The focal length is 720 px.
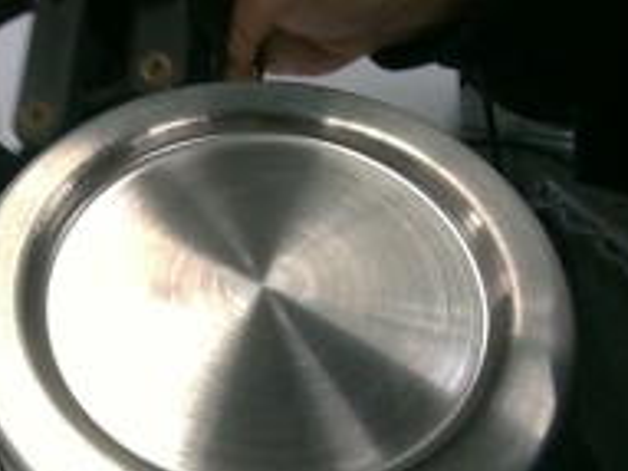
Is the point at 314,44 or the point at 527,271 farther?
the point at 314,44

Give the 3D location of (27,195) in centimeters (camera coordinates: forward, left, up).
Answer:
(8.8, 3.7, 0.5)

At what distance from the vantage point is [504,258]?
3.64 inches

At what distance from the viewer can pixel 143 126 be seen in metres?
0.098

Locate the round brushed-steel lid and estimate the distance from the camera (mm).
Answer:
(267, 354), 82 mm

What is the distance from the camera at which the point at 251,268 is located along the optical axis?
89 mm

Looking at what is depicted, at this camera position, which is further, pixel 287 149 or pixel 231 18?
pixel 231 18

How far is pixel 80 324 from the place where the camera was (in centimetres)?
8.2

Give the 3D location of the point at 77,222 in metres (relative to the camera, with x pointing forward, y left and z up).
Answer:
(0.090, 0.031, 0.002)

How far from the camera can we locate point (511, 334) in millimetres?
86

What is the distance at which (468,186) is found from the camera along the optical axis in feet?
0.325

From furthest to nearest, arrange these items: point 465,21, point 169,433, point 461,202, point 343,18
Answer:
point 465,21 > point 343,18 > point 461,202 > point 169,433

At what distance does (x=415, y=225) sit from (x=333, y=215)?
0.011 m

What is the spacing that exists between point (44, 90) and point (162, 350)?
0.226ft

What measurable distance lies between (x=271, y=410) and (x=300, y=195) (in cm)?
3.0

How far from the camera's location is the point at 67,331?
0.265 feet

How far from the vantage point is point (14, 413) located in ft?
0.239
